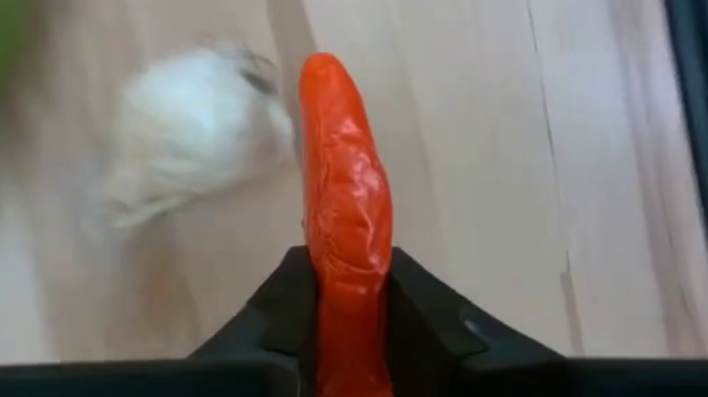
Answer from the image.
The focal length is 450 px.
With respect to the TCP, which is closer, the garlic near <193, 135> or the carrot near <345, 231>?
A. the carrot
B. the garlic
A
